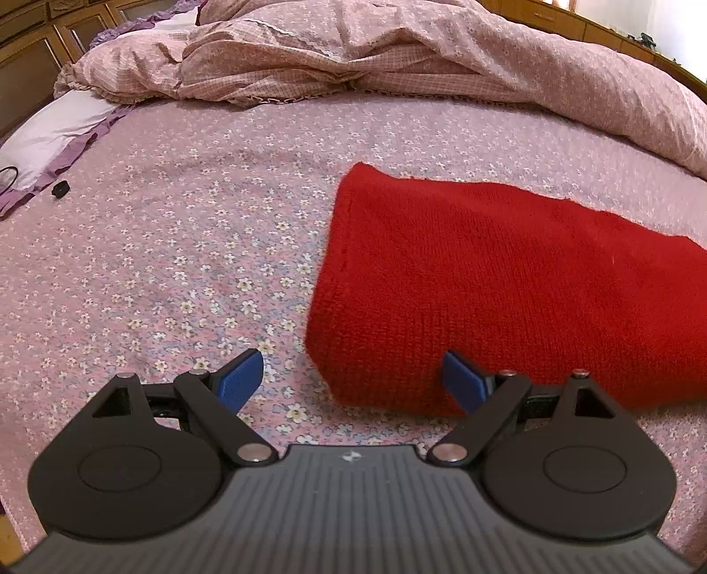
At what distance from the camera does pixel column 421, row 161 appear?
35.2 cm
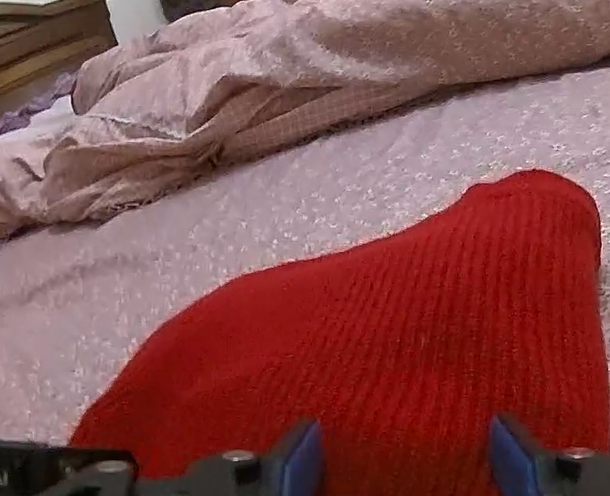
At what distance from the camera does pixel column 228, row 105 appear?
76.1 cm
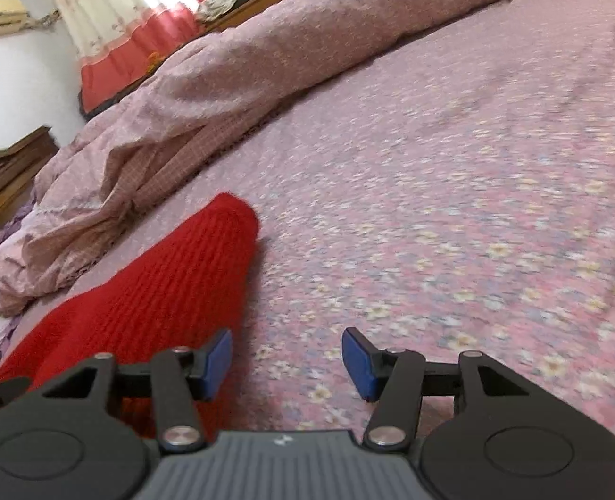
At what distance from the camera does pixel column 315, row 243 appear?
24.8 cm
